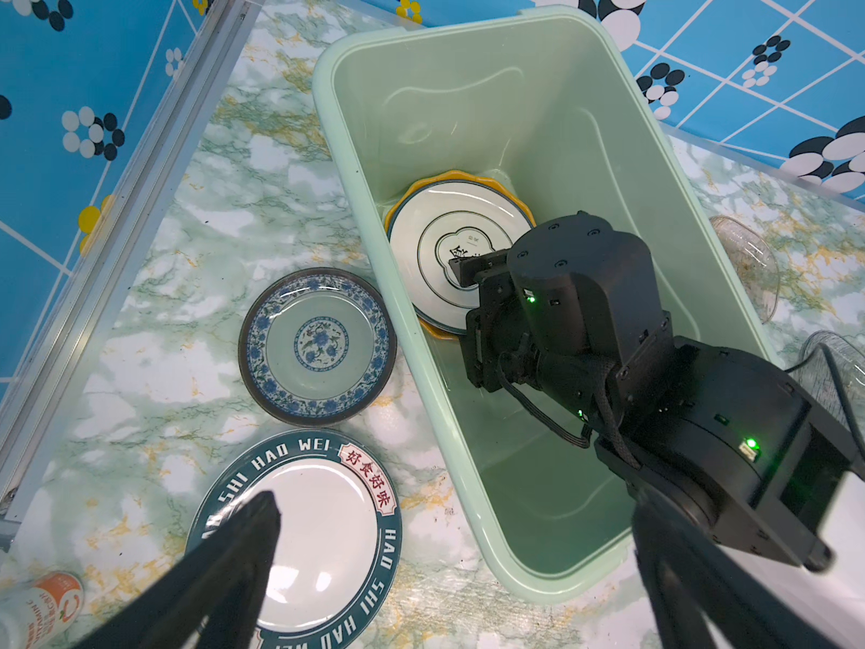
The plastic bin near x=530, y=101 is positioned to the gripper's right.
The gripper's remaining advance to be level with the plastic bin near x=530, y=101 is 0.355 m.
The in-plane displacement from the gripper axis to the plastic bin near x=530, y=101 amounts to 0.082 m to the right and 0.094 m up.
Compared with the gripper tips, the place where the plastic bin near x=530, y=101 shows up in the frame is higher.
